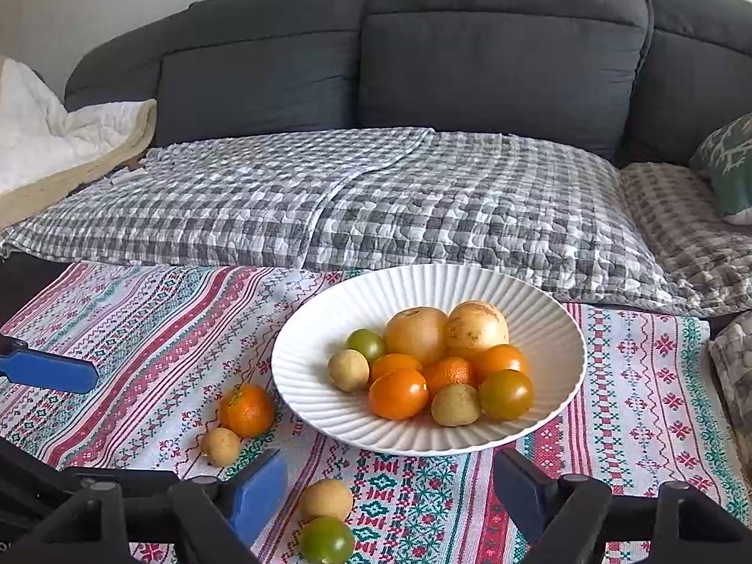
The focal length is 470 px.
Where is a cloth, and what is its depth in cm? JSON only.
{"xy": [169, 337], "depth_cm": 40.0}
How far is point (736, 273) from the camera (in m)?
0.333
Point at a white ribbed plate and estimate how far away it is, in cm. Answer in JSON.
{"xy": [541, 328], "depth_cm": 32.9}
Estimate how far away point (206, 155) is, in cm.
88.8
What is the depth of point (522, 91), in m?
0.741
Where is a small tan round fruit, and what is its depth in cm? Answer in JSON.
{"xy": [457, 404], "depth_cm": 25.9}
